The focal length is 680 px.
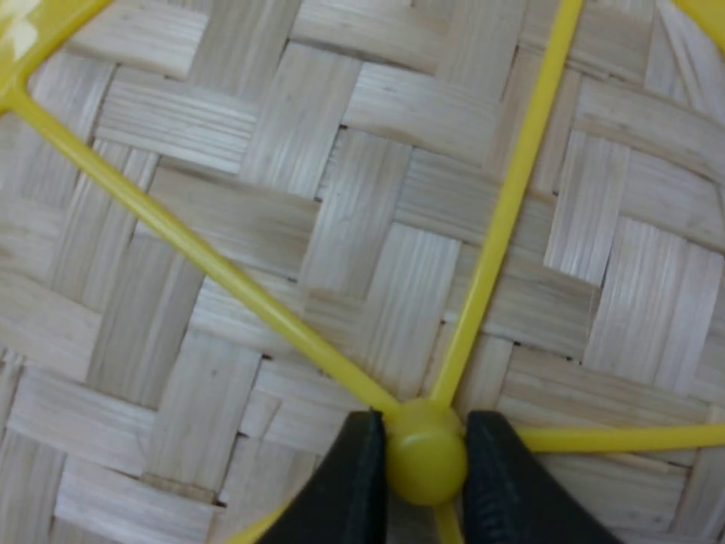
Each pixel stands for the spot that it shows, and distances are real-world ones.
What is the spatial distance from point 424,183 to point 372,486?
0.050m

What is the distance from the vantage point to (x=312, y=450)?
113mm

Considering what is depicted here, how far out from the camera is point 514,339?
115 mm

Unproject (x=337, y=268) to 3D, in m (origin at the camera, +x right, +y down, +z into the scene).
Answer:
(-0.004, -0.001, 0.115)

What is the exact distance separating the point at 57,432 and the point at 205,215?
1.80 inches

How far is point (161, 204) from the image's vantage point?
118 mm

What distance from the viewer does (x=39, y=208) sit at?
0.121m

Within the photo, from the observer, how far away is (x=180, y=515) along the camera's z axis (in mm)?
117

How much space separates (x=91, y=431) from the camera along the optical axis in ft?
0.397

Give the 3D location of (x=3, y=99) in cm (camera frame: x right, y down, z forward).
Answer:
(-6.2, -3.0, 12.4)

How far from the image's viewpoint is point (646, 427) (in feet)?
0.382

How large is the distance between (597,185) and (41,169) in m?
0.095

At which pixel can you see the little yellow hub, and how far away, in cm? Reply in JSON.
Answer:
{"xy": [426, 462], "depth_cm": 10.0}

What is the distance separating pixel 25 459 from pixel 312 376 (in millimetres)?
52

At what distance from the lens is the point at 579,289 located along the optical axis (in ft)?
0.375
